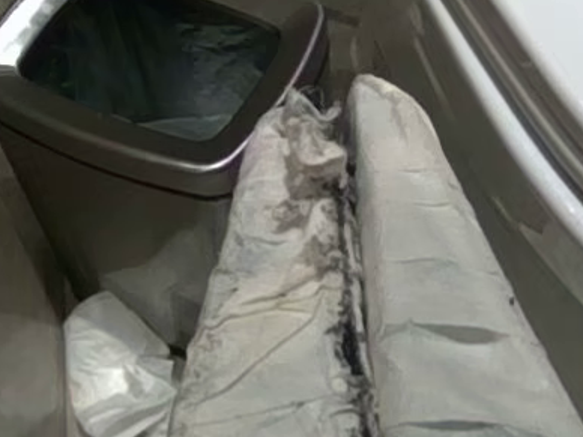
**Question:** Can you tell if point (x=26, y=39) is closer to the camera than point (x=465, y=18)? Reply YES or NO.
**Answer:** NO

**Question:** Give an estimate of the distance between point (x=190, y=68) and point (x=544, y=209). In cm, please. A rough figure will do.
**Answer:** 44cm

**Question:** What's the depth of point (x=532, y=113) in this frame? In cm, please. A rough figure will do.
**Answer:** 47cm

